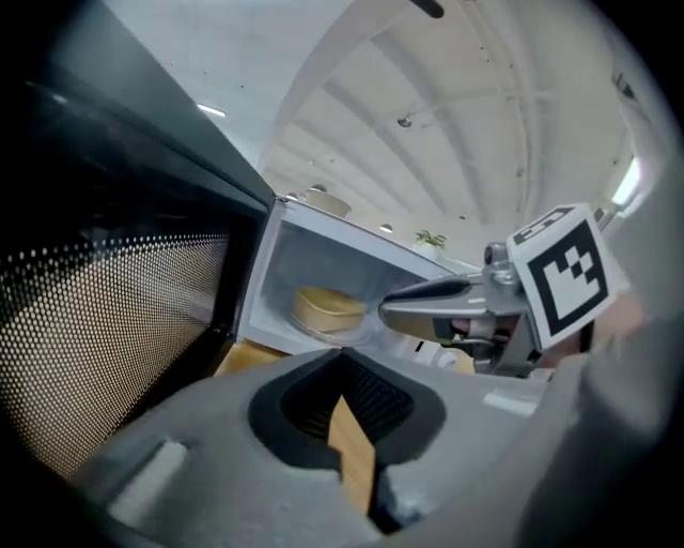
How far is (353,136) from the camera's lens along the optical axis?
3.151 m

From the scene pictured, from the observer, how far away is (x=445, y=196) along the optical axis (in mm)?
4092

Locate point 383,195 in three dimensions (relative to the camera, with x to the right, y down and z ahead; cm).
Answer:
(152.1, -267.3, 535.2)

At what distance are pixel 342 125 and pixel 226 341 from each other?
4.298 meters

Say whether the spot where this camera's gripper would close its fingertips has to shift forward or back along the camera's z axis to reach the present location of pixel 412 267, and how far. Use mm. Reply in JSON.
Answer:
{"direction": "forward", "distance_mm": 133}

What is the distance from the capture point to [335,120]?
2.779m

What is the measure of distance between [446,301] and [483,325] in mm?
36

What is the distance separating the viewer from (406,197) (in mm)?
5029

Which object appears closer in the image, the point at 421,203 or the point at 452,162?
the point at 452,162

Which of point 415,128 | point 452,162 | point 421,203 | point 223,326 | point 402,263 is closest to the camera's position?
point 223,326

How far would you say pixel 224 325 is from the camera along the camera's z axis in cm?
18.3

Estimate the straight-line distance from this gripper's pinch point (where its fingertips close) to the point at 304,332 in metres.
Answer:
0.196

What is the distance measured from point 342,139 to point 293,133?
1.336 meters

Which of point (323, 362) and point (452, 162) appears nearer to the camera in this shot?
point (323, 362)

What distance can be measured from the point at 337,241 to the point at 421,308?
14.5 cm

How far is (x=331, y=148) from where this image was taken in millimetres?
3739

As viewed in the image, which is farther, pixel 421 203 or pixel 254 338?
pixel 421 203

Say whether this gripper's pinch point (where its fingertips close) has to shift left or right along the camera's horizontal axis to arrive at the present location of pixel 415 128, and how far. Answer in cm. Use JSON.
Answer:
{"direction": "right", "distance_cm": 145.1}

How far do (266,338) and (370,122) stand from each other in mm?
4026

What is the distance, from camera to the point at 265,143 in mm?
2172

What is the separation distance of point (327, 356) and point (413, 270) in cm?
20.3

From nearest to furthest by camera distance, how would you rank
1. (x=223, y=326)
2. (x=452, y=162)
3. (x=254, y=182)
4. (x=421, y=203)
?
1. (x=254, y=182)
2. (x=223, y=326)
3. (x=452, y=162)
4. (x=421, y=203)

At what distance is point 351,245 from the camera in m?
0.229

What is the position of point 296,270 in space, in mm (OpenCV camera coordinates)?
(-132, 0, 473)

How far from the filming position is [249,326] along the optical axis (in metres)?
0.237

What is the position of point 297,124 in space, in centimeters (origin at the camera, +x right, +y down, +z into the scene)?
(-104.5, -355.0, 306.7)

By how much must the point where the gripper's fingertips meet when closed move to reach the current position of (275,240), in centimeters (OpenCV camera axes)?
(-10.3, -9.7, 11.2)
